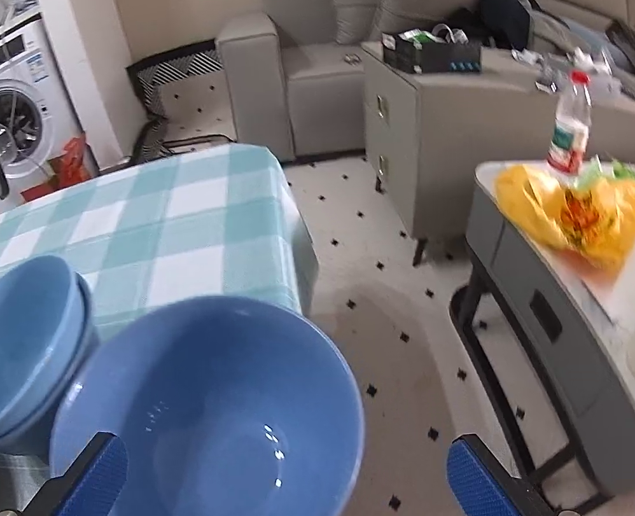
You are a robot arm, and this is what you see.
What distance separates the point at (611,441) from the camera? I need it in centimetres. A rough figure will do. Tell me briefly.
About 35 centimetres.
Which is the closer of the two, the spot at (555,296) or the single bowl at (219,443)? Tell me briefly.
The single bowl, I think.
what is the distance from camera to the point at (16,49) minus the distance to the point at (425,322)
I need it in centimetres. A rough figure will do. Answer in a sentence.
The point at (16,49) is 15 centimetres farther back.
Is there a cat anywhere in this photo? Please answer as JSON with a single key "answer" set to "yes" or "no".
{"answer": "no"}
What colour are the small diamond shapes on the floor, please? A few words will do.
Black
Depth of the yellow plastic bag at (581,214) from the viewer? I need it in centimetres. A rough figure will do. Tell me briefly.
Roughly 52 centimetres from the viewpoint.
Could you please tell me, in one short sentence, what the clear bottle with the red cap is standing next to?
The bottle is standing next to a yellow plastic bag.
